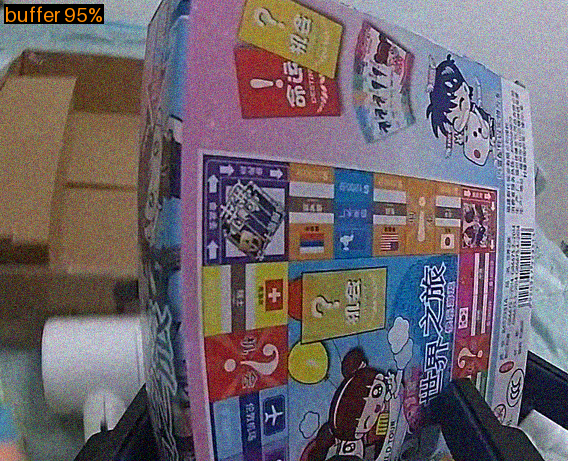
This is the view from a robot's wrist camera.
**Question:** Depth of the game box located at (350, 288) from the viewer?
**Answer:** 105 millimetres.

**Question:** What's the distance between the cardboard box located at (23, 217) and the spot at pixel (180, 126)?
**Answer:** 218 millimetres.

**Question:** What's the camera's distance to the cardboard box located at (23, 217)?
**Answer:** 243 millimetres.

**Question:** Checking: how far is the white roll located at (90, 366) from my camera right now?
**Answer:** 212 millimetres.

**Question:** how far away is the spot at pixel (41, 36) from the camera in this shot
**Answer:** 686 millimetres.

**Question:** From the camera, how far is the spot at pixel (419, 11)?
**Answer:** 1095 millimetres.

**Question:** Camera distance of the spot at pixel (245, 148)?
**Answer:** 89 millimetres.

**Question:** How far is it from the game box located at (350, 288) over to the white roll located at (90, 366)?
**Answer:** 171 millimetres.

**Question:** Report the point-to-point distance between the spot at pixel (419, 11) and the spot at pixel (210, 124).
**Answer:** 1245 millimetres.

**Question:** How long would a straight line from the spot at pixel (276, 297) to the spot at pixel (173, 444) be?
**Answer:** 40 millimetres.

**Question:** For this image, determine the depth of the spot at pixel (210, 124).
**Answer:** 85 millimetres.

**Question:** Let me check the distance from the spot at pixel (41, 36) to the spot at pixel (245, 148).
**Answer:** 833 millimetres.

